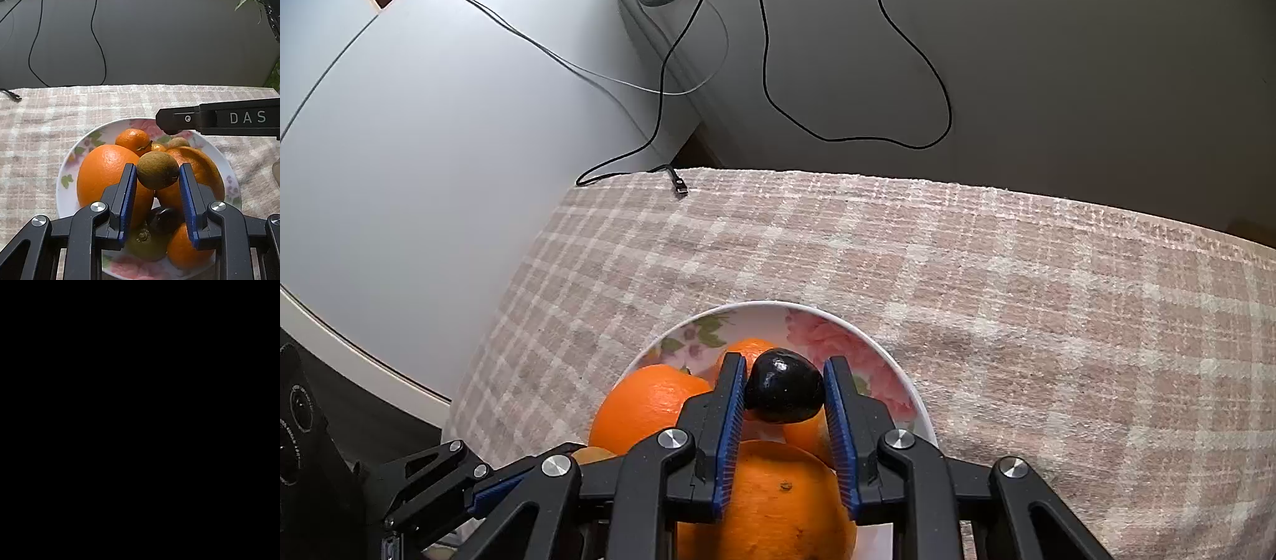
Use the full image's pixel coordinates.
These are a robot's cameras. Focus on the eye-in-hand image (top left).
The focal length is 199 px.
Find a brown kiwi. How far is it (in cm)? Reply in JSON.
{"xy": [157, 170], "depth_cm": 11.3}
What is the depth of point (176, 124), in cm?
16.2
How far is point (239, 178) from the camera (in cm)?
23.3
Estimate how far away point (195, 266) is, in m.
0.115
